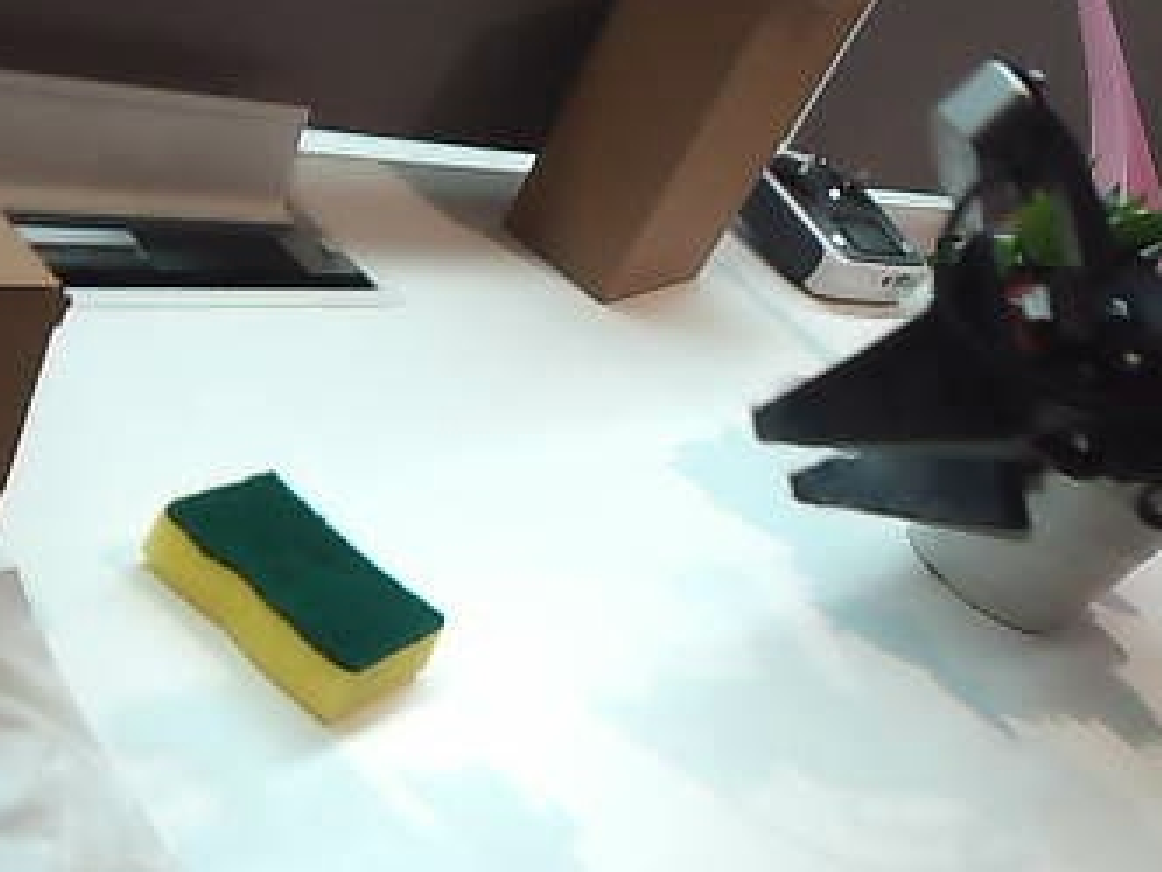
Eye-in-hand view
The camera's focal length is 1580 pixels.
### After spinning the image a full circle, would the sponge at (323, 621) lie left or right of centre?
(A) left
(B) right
A

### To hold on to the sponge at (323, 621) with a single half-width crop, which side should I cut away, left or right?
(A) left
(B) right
B

